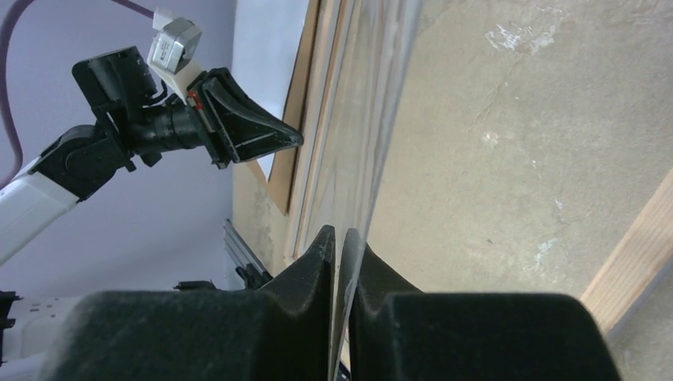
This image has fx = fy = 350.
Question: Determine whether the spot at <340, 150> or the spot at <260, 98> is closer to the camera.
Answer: The spot at <340, 150>

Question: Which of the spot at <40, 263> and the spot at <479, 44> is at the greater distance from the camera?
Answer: The spot at <40, 263>

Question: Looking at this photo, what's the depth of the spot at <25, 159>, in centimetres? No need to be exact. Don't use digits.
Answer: Sixty-two centimetres

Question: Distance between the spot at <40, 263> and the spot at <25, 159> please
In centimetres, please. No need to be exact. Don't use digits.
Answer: Twenty-one centimetres

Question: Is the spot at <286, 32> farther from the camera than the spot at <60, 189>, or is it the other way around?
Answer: The spot at <286, 32>

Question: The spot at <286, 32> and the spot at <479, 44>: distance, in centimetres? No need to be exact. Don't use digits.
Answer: Thirty-two centimetres

